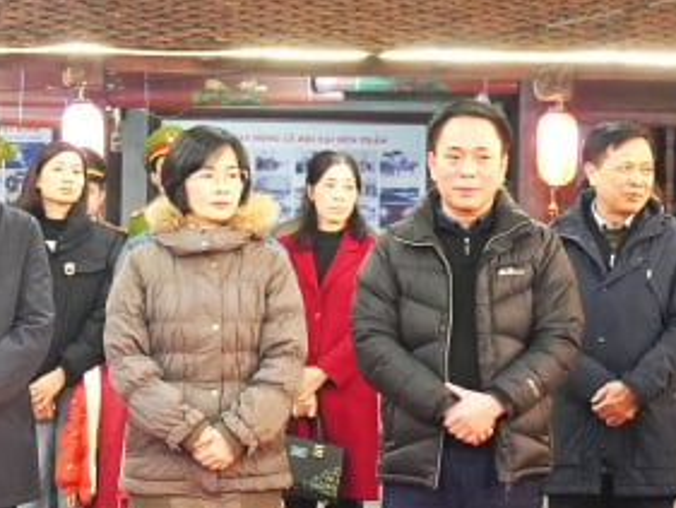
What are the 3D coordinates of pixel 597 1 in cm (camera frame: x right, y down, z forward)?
(155, -151, 1375)

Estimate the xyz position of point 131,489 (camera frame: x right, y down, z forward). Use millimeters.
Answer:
(-456, 523, 5162)

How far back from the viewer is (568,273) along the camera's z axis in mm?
5354

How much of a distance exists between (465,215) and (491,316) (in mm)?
250

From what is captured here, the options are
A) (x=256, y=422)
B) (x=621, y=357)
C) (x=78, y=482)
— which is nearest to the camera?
(x=256, y=422)

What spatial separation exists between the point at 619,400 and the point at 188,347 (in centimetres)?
129

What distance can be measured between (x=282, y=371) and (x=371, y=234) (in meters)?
1.93

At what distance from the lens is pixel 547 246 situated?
5.36 m

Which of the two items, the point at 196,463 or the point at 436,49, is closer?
the point at 196,463

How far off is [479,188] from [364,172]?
9087mm

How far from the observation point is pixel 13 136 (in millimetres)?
14088

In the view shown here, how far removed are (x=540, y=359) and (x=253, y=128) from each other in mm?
9379

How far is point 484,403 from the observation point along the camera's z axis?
202 inches

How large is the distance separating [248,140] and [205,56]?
1173 millimetres

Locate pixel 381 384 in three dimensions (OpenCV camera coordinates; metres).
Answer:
(0.10, 0.29, 5.23)

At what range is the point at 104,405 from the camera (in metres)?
7.20

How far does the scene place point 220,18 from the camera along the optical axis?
1371cm

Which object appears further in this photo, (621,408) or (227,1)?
(227,1)

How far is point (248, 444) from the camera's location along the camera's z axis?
509 cm

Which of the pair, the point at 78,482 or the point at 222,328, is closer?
the point at 222,328

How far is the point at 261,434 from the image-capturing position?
5.10 meters

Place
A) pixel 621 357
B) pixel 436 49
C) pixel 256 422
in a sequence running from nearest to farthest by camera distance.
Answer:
pixel 256 422, pixel 621 357, pixel 436 49

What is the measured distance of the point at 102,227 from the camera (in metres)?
6.70
